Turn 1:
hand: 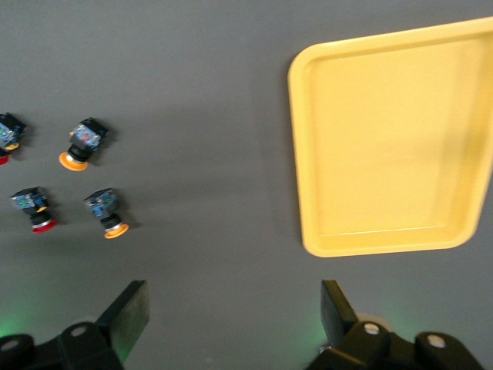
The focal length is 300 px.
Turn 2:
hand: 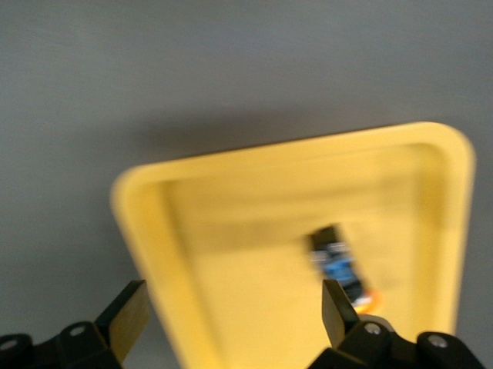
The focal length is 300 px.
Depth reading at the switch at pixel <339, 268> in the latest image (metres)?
0.238 m
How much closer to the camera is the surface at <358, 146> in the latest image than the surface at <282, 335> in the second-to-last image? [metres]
0.460 m
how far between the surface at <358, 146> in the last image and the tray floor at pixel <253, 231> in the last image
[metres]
0.121 m
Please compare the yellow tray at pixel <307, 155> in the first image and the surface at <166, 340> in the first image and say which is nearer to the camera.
the yellow tray at pixel <307, 155> in the first image
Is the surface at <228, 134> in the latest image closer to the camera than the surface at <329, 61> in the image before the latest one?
yes
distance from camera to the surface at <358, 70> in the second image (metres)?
0.214 m
